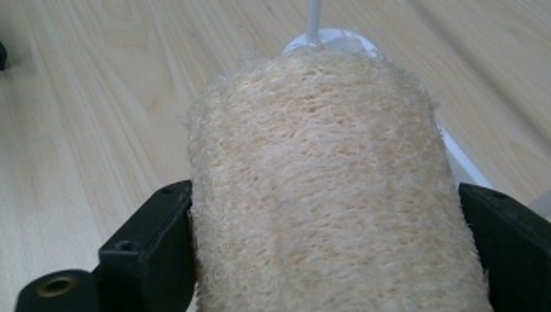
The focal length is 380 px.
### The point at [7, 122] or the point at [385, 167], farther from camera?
the point at [7, 122]

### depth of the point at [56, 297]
roughly 0.060 m

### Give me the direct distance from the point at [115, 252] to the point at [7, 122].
roughly 0.224 m

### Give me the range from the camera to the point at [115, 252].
roughly 0.065 m

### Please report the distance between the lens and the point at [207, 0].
roughly 0.287 m

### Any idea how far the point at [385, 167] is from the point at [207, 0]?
roughly 0.256 m

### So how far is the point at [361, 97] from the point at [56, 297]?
roughly 0.064 m

